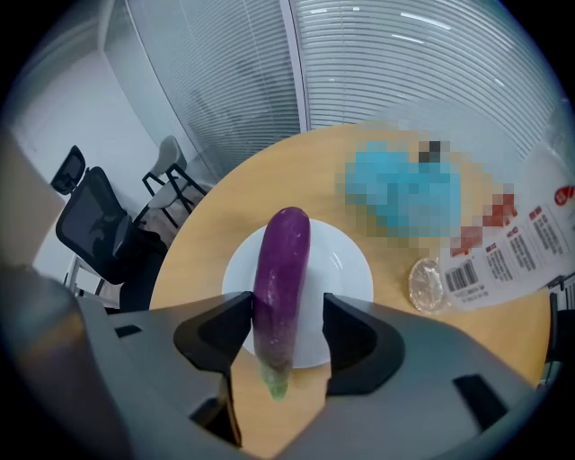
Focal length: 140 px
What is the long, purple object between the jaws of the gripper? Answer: It is an eggplant.
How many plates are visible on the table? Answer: One plate.
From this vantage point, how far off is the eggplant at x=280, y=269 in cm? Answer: 9.5
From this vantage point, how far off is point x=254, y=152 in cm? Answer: 83.7
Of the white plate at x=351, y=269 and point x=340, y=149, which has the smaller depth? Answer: white plate at x=351, y=269
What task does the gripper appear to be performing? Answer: The gripper appears to be picking up an item from a plate or placing it there.
